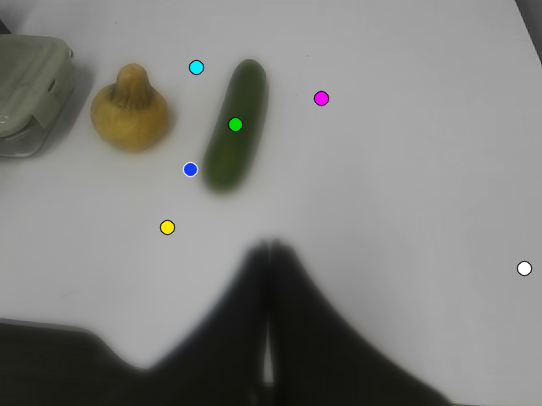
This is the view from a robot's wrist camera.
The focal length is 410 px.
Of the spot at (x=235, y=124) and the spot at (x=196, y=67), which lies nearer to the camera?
spot at (x=235, y=124)

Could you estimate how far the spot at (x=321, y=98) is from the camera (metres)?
0.472

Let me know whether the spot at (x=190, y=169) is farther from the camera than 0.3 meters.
Yes

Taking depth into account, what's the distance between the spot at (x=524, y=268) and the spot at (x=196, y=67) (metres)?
0.402

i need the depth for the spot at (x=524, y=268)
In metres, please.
0.352

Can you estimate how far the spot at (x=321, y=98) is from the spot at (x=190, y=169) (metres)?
0.170

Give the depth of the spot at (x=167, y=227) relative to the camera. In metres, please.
0.379

